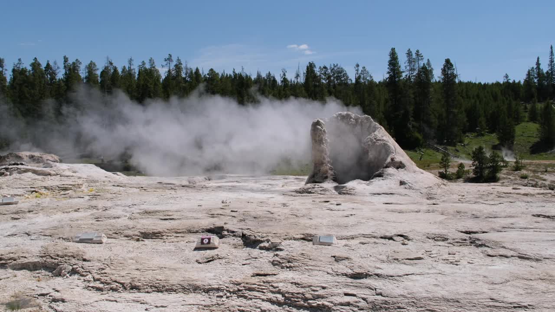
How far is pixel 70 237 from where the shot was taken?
984 centimetres

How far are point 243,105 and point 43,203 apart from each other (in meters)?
35.4

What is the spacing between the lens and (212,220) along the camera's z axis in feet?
35.6

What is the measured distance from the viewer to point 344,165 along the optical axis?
18.3m

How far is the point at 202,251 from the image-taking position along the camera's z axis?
8.95 metres

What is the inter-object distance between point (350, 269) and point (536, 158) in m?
46.1

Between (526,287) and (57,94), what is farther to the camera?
(57,94)

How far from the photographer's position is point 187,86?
175 feet

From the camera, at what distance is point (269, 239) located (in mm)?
9258

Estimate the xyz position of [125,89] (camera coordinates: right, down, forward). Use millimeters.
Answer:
(-18851, -8333, 53094)

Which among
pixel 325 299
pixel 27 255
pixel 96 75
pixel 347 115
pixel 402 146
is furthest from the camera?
pixel 96 75

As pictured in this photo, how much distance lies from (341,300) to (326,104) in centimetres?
4368

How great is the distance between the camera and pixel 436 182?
1588 centimetres

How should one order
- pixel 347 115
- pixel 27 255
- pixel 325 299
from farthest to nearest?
pixel 347 115 → pixel 27 255 → pixel 325 299

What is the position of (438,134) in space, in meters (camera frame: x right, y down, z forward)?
(18.77, -2.46, 49.88)

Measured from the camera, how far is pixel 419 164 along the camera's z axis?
3609cm

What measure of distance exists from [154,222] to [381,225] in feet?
18.4

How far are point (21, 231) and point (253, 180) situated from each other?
12632 mm

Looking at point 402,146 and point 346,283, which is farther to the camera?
point 402,146

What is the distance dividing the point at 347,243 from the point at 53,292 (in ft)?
18.7

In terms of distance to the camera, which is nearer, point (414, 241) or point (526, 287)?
point (526, 287)

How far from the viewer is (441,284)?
23.2 ft

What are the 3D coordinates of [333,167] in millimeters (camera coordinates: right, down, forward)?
(2395, 472, 18203)
